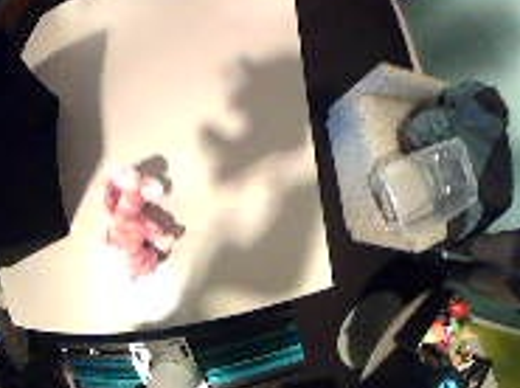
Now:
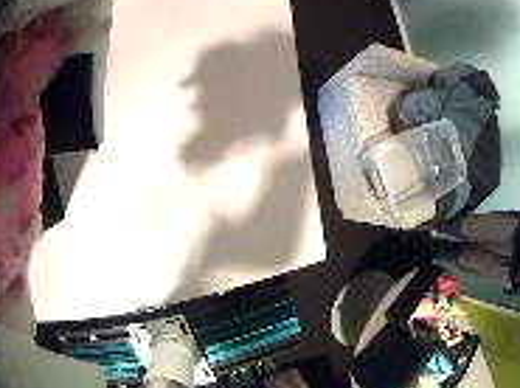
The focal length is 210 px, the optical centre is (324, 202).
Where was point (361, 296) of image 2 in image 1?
[369, 319]
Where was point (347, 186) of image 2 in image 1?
[355, 209]
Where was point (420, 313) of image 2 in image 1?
[430, 338]
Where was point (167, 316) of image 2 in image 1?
[168, 337]
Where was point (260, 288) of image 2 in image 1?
[265, 313]
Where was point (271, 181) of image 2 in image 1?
[277, 205]
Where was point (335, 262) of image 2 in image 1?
[342, 285]
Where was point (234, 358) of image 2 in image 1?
[235, 382]
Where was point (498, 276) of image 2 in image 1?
[510, 296]
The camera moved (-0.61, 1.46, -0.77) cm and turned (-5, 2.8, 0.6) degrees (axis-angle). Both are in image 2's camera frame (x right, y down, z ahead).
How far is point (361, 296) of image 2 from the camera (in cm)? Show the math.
Match in image 1: (369, 319)
Lens distortion: too large to triangulate
Estimated depth: about 146.2 cm
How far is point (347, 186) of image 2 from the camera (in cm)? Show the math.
Match in image 1: (355, 209)
Lens distortion: small
Without the rotation = (355, 209) rotated by (5, -2.8, -0.6) degrees = (345, 190)
Disparity in y = 190 - 186 = 4 px, too small to triangulate
Estimated depth: about 116.7 cm
